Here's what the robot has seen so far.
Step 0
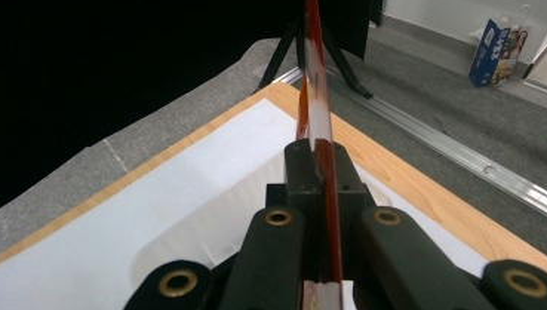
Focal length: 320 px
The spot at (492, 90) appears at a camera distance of 136.5 cm.
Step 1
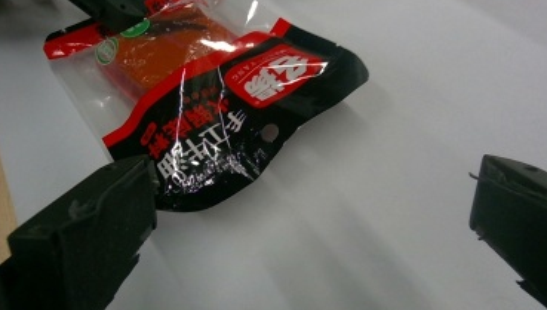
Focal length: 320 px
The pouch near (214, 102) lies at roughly 14.9 cm from the camera.
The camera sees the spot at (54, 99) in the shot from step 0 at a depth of 105.0 cm.
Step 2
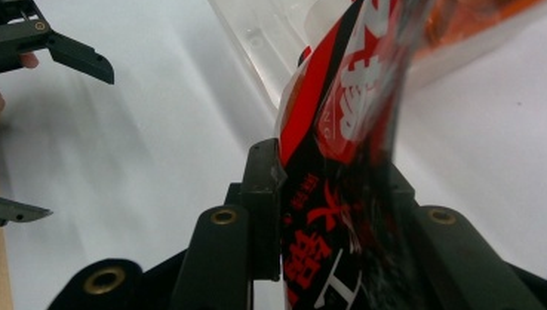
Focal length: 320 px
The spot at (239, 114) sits 25.4 cm from the camera.
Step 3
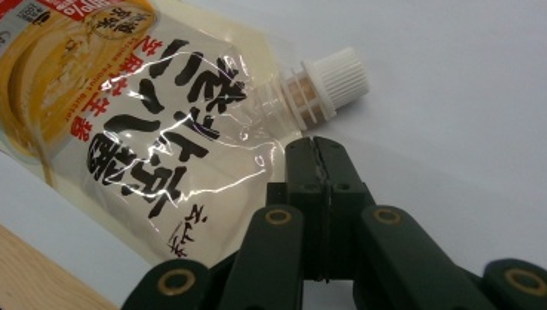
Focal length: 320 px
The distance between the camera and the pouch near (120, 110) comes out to 12.0 cm.
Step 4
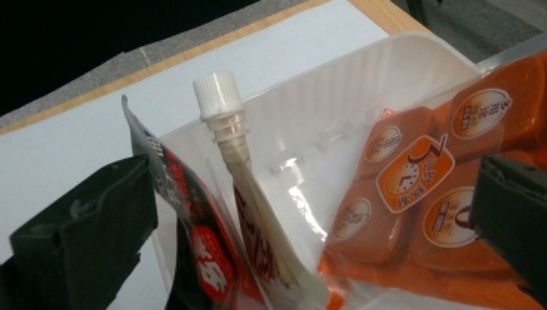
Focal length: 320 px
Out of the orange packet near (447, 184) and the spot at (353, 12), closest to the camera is the orange packet near (447, 184).
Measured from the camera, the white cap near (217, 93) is 12.7 cm away.
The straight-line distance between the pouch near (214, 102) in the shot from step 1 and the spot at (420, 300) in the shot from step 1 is 12.1 cm.
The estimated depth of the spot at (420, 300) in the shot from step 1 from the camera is 12.8 cm.
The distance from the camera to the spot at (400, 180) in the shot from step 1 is 15.3 cm.
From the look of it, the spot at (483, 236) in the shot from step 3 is 13.1 cm from the camera.
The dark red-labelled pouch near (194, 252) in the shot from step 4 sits 12.8 cm from the camera.
